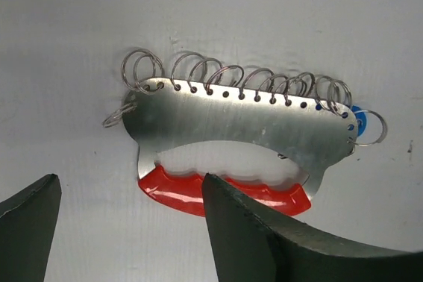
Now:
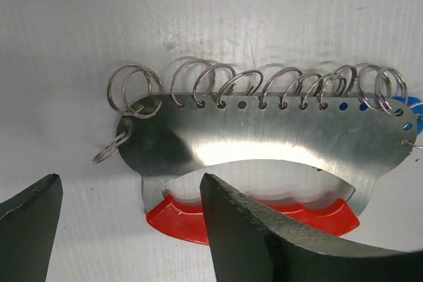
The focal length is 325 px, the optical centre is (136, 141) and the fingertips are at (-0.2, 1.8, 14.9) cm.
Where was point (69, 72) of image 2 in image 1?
[91, 51]
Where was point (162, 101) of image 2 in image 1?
[163, 83]
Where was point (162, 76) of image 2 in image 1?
[165, 63]
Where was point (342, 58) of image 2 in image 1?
[305, 68]
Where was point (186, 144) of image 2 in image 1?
[178, 122]
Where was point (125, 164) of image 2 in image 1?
[127, 133]
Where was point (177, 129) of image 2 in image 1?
[173, 108]
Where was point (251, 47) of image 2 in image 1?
[237, 50]
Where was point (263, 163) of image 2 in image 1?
[238, 146]
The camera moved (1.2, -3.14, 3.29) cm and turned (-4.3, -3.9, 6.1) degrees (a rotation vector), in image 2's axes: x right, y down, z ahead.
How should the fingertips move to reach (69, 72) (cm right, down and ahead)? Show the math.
In image 1: (91, 51)
Lens distortion: small
With the camera's turn undone = (91, 51) rotated by (4.3, 3.9, -6.1) degrees = (102, 29)
Shift in y = 29 − 72 = -43 px
Pixels from centre = 29 − 141 = -112 px
Depth = (focal length × move down − pixels from centre × move ahead) ÷ shift = (325 × (-3.14) − (-112) × 3.29) ÷ (-43) = (-1020.5 − (-368.48)) ÷ (-43) = -652.02 ÷ (-43) = 15.2 cm
Right of the camera = (x − centre x) × depth ÷ focal length = (69 − 136) × 15.2 ÷ 325 = -3.1 cm
Down from the camera = (y − centre y) × depth ÷ focal length = (72 − 141) × 15.2 ÷ 325 = -3.2 cm
Offset = (right, down, depth) − fingertips = (-3.1, -3.2, 15.2) − (-0.2, 1.8, 14.9) = (-2.9, -5.0, 0.3) cm
Between the fingers? no
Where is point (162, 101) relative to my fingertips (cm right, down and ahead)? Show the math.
In image 1: (163, 83)
Lens distortion: small
With the camera's turn undone = (163, 83) rotated by (4.3, 3.9, -6.1) degrees = (178, 53)
Shift in y = 53 − 101 = -48 px
Pixels from centre = 53 − 141 = -88 px
Depth = (focal length × move down − pixels from centre × move ahead) ÷ shift = (325 × (-3.14) − (-88) × 3.29) ÷ (-48) = (-1020.5 − (-289.52)) ÷ (-48) = -730.98 ÷ (-48) = 15.2 cm
Right of the camera = (x − centre x) × depth ÷ focal length = (162 − 136) × 15.2 ÷ 325 = 1.2 cm
Down from the camera = (y − centre y) × depth ÷ focal length = (101 − 141) × 15.2 ÷ 325 = -1.9 cm
Offset = (right, down, depth) − fingertips = (1.2, -1.9, 15.2) − (-0.2, 1.8, 14.9) = (1.4, -3.7, 0.3) cm
Between the fingers? no
